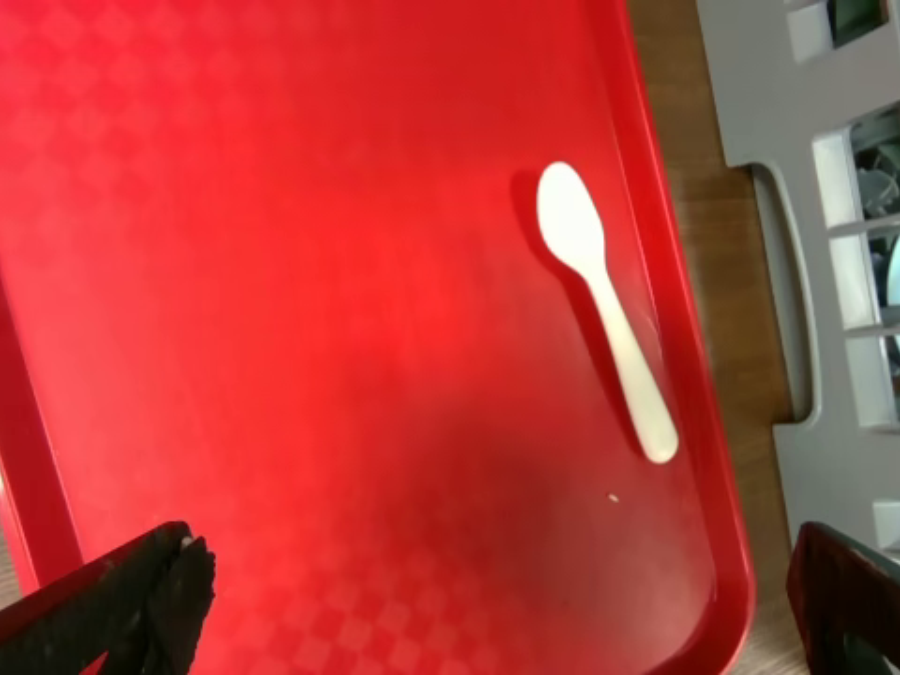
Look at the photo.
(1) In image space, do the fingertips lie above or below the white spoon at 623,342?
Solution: below
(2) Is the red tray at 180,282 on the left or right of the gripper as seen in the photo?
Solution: left
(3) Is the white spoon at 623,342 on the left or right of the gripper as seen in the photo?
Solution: right
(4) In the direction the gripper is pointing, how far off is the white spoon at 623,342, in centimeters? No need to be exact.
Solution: 20 centimeters
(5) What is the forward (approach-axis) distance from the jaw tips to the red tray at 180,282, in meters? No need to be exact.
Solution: 0.15 meters
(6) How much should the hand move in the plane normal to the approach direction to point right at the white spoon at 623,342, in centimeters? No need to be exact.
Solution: right 6 centimeters, down 6 centimeters
